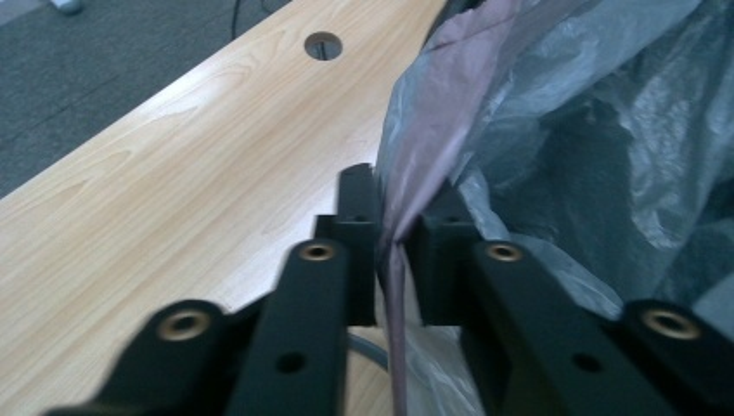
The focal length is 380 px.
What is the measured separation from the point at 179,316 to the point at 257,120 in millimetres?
396

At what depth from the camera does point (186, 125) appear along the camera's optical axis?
417mm

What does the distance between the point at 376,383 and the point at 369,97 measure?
31.6cm

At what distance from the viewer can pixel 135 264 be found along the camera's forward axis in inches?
13.96

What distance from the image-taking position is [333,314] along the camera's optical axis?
6.2 cm

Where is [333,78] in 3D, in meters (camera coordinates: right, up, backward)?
(-0.042, 0.160, -0.464)

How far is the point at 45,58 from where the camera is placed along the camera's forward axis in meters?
1.172

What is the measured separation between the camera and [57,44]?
119.8cm

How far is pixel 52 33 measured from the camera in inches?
47.70

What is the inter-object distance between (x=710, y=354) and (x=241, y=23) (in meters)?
1.513

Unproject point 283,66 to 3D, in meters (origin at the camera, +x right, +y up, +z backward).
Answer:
(-0.104, 0.175, -0.463)

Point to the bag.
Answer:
(416,163)

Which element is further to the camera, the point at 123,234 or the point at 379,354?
the point at 123,234

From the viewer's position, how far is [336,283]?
69 millimetres

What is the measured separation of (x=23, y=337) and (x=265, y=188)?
0.797 ft

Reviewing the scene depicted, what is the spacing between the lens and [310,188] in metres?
0.403

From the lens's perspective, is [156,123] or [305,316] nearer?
[305,316]

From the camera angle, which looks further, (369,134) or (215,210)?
(369,134)
